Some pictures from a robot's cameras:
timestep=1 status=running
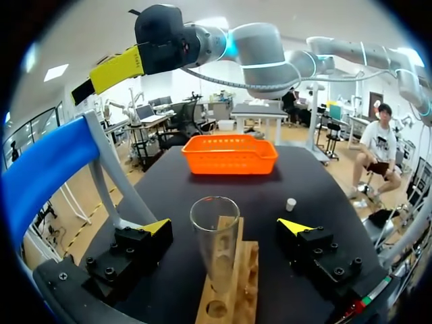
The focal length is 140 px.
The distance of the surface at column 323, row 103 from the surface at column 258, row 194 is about 20ft.
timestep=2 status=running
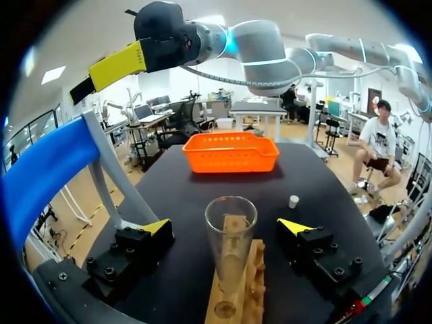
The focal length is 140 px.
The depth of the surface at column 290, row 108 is 13ft.
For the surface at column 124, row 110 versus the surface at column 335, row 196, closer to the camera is the surface at column 335, row 196.
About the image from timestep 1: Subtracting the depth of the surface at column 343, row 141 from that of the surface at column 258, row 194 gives -8ft.
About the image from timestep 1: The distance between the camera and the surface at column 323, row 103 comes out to 14ft.
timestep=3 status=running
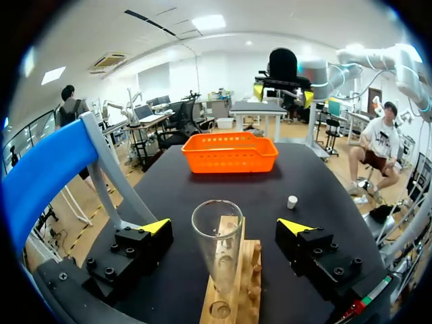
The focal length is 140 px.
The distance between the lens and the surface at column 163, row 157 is 2ft.
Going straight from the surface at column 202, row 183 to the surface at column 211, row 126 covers 6ft.
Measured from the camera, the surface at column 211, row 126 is 7ft away.
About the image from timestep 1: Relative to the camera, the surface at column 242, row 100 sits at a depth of 15ft.
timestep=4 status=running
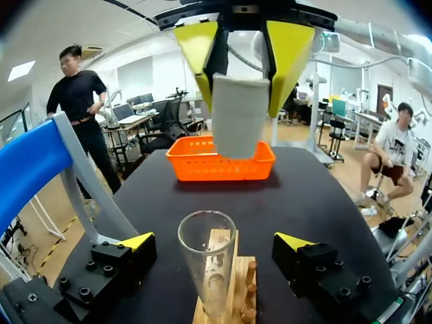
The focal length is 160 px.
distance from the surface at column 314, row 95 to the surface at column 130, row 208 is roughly 8ft
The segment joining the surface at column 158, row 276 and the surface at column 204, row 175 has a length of 1ft.
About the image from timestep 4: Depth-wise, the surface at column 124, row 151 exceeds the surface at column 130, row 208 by 5ft.
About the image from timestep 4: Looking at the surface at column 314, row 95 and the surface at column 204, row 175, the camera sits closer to the surface at column 204, row 175.
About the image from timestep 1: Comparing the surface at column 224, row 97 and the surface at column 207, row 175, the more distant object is the surface at column 224, row 97.
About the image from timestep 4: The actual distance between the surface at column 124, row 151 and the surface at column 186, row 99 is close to 9ft.
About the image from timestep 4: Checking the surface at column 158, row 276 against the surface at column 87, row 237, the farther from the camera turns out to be the surface at column 87, row 237.
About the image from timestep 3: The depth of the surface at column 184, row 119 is 6ft.
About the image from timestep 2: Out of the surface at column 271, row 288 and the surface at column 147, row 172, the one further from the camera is the surface at column 147, row 172.
